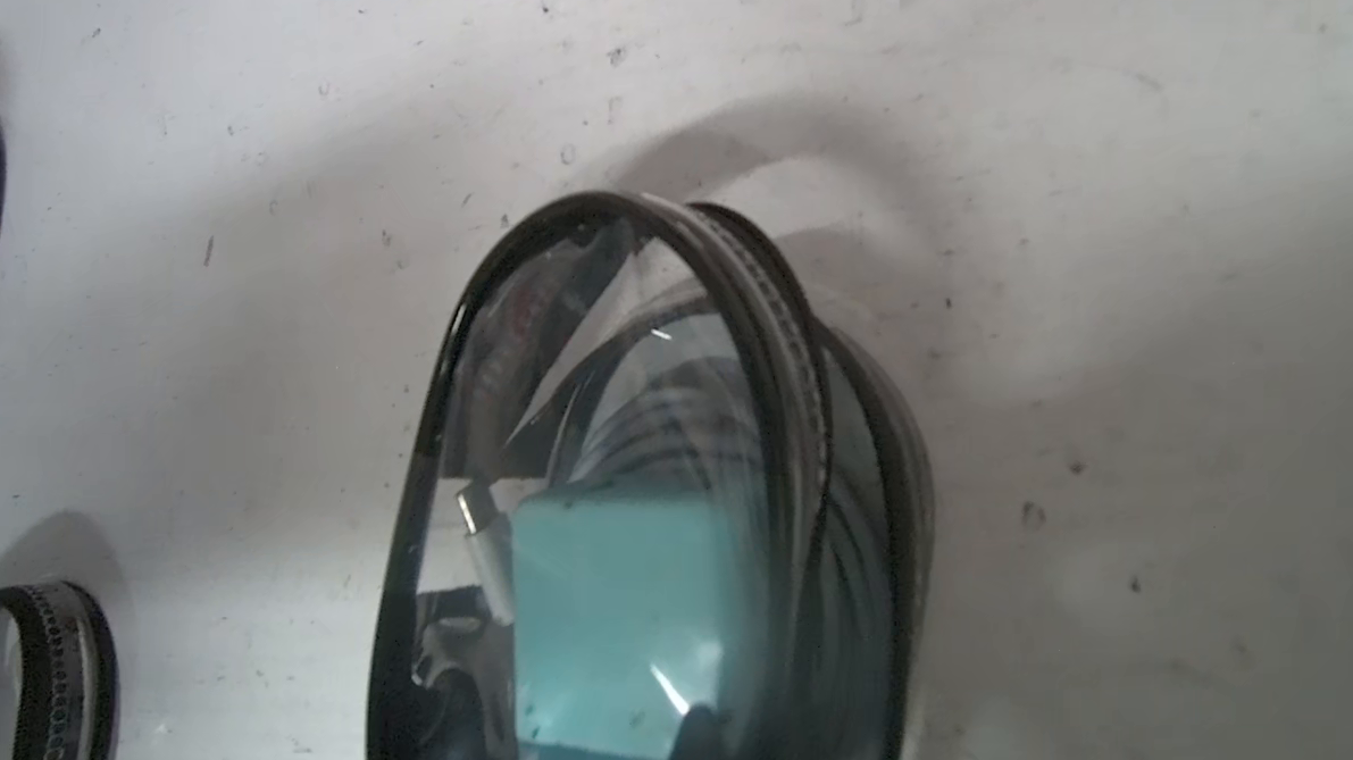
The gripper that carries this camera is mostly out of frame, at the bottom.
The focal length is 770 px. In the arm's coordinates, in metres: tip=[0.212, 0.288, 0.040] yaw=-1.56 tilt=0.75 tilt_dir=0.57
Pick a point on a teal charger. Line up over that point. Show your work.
Teal charger: at (619, 616)
Going straight down, the gripper lands at: (751, 745)
Error right in the picture ≈ -0.019 m
Error up in the picture ≈ 0.013 m
Picture right, in the arm's axes = (cos(yaw), sin(yaw)) = (cos(-1.56), sin(-1.56)) = (0.011, -1.000)
Picture up, in the arm's axes = (-sin(yaw), cos(yaw)) = (1.000, 0.011)
Move = error right × picture right + error up × picture up = -0.019 × (0.011, -1.000) + 0.013 × (1.000, 0.011) = (0.013, 0.019) m
Target = tip + move = (0.212, 0.288) + (0.013, 0.019) = (0.225, 0.307) m
Length of the move = √(0.013² + 0.019²) = 0.023 m
Lined up to begin with (within 0.02 m)? 0.023 ≥ 0.02, so no
